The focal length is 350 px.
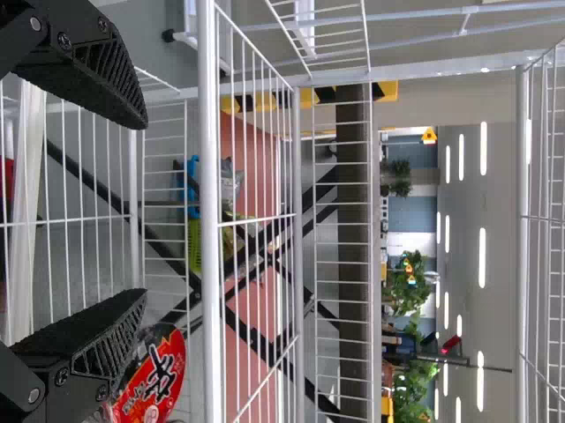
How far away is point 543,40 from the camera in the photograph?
4.019 feet

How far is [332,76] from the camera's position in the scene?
1.505ft

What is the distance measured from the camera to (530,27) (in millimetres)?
1233

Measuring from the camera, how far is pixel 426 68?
422mm

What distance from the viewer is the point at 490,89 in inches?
53.95

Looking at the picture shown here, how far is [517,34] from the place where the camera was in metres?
1.249

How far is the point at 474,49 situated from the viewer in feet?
4.247

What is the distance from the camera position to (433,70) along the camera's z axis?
0.420 m
